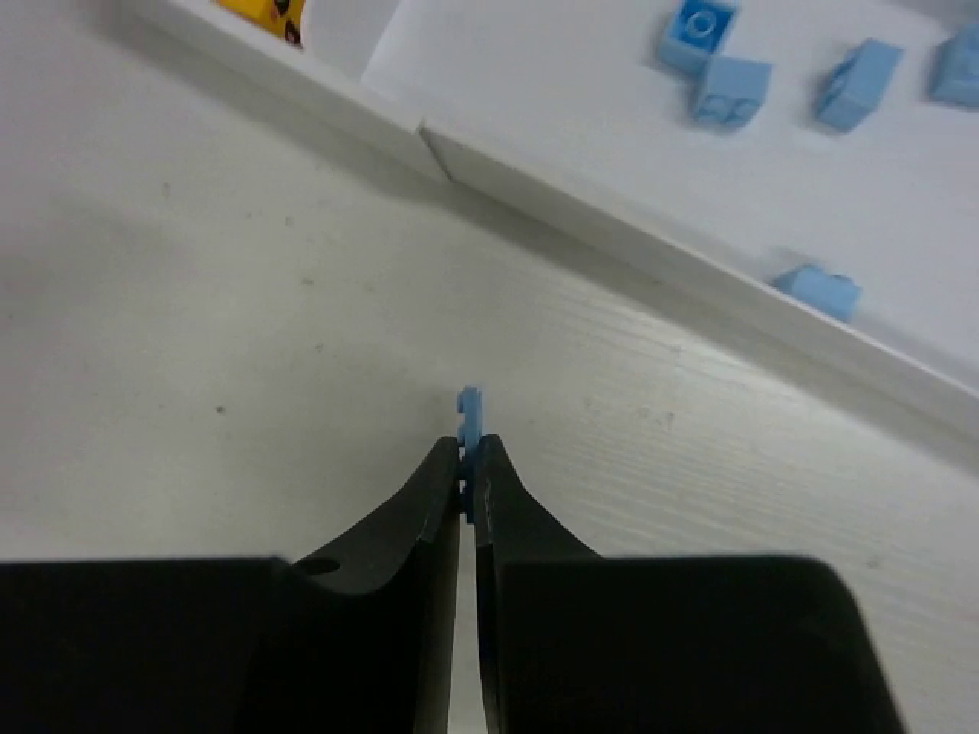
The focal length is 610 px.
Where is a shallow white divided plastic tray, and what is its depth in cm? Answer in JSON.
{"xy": [539, 103], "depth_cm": 17.6}
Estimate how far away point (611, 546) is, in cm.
17.4
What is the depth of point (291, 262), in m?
0.187
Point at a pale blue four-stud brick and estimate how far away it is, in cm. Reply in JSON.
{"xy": [953, 57], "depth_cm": 15.5}
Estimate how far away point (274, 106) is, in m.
0.189
